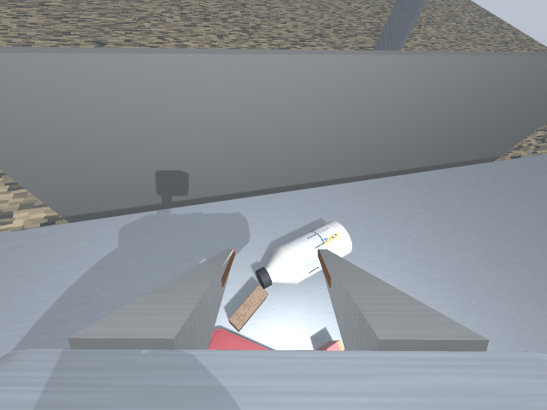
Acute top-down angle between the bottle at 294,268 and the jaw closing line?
30 degrees

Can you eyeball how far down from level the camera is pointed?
57 degrees

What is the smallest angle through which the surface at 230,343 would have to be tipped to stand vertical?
90 degrees

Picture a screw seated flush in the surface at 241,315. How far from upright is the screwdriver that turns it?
1 degree

